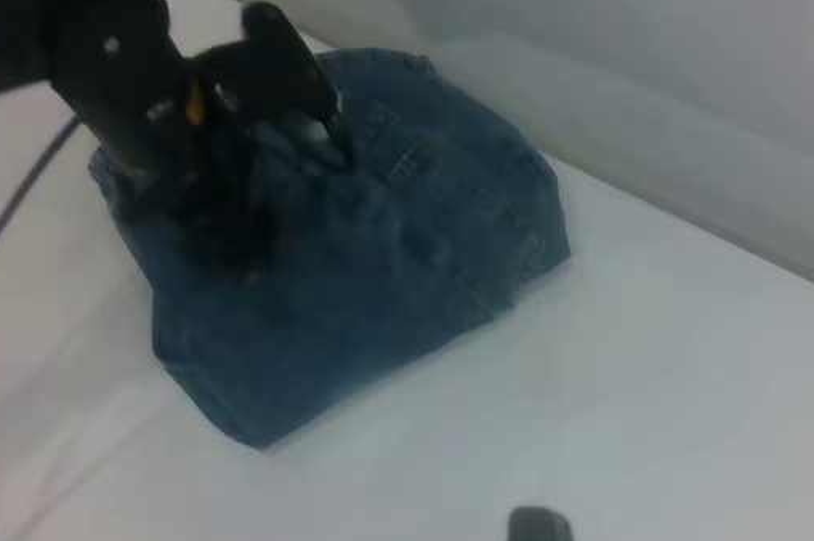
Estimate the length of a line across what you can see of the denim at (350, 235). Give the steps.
Real size ≈ 29.7 cm
Edges: (176, 382), (494, 115)
Size in the image = √((494 − 176)² + (382 − 115)²) = 415 px
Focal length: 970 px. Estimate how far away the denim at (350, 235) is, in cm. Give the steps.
Depth = focal length × real size / size in the image = 970 × 29.7 / 415 = 69.4 cm
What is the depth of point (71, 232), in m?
0.718
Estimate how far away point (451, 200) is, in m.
0.670
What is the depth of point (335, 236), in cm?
65.5
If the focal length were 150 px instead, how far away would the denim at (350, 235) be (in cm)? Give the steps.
Depth = focal length × real size / size in the image = 150 × 29.7 / 415 = 10.7 cm
